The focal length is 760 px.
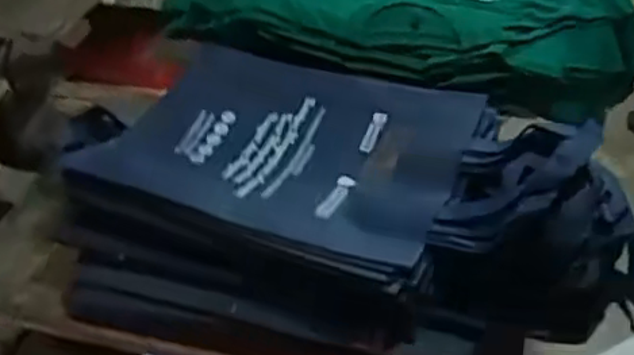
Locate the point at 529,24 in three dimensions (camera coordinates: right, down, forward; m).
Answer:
(0.301, -0.217, 1.079)

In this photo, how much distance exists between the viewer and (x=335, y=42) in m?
1.052

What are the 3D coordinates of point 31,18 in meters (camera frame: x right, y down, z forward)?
(-0.520, -0.291, 1.399)

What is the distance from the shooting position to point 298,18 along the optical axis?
41.69 inches

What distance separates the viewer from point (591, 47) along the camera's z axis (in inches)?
41.58

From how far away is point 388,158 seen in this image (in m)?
0.856

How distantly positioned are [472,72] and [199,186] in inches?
15.79

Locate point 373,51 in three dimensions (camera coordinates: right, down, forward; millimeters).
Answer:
(78, -174, 1053)

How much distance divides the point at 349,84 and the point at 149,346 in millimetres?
387

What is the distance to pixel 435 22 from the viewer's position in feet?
3.463

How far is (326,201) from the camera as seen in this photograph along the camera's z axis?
81.8 cm

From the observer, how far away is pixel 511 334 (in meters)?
0.720

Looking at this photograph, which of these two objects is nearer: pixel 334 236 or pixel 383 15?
pixel 334 236

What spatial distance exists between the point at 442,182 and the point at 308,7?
1.218 feet

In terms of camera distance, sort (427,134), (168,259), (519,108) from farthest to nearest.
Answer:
(519,108)
(427,134)
(168,259)

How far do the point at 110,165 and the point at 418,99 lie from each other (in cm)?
37.0

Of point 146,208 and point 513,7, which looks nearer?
point 146,208

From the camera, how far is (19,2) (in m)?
1.400

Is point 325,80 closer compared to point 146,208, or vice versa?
point 146,208

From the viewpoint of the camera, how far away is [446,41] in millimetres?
1041

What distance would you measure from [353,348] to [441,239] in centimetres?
13.2

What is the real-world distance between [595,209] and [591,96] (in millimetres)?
376

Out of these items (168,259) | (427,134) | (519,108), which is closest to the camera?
(168,259)
